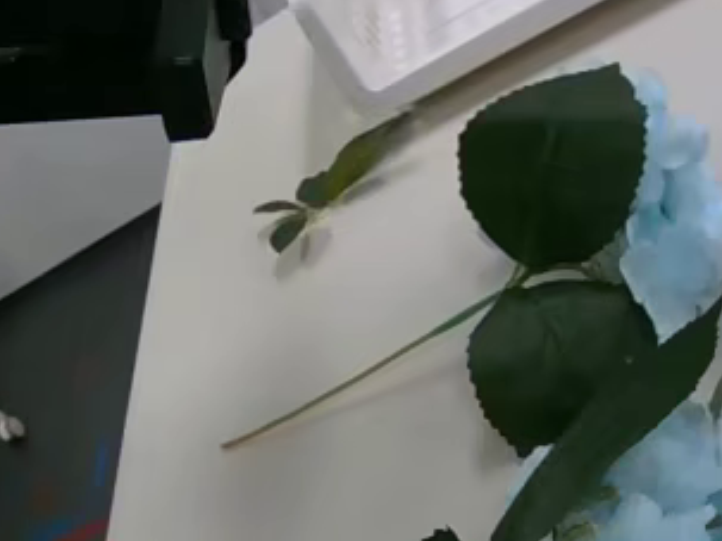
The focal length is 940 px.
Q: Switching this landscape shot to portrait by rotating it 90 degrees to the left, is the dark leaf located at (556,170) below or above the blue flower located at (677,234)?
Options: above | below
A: below
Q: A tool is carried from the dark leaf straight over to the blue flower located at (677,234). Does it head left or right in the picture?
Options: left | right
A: right
